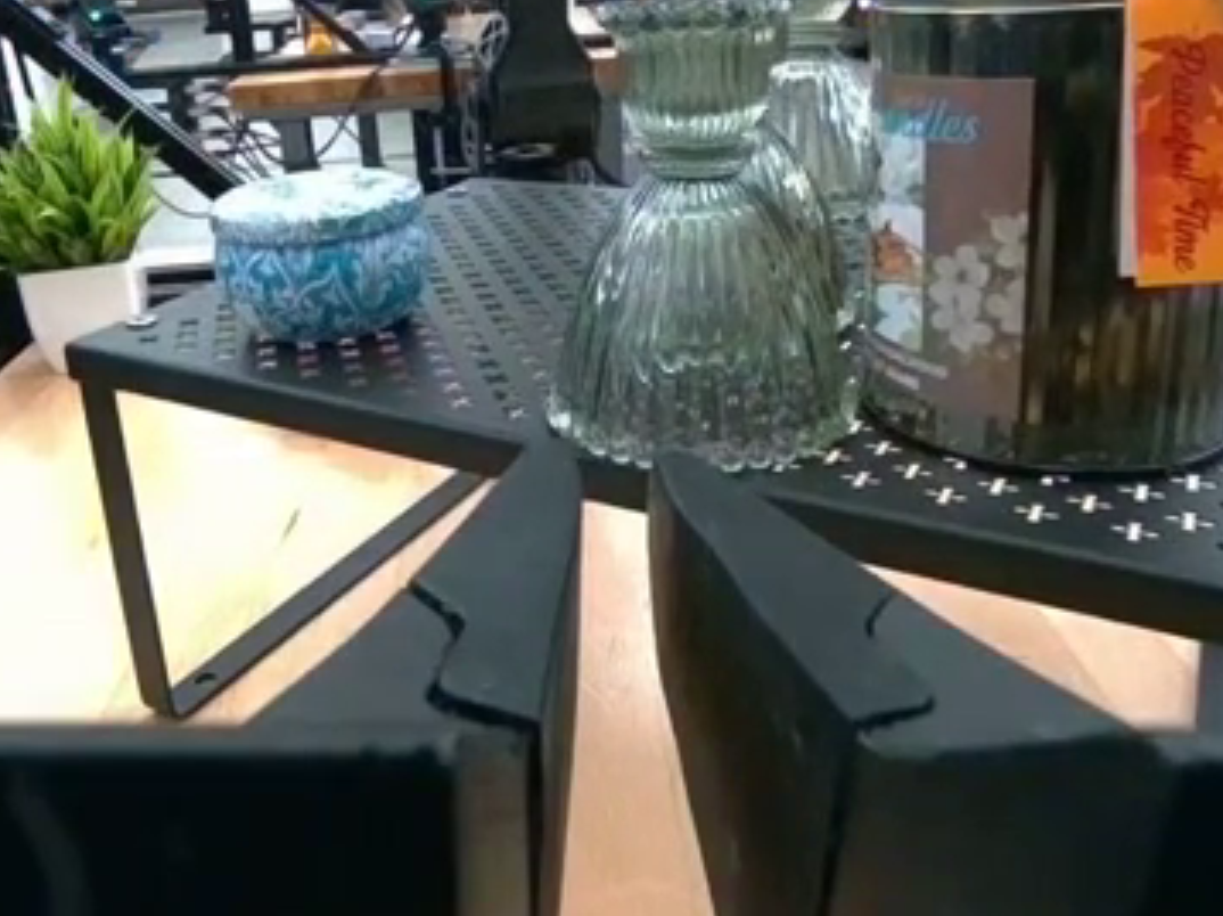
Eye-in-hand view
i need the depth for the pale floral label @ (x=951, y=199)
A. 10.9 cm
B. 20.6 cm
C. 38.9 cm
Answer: B. 20.6 cm
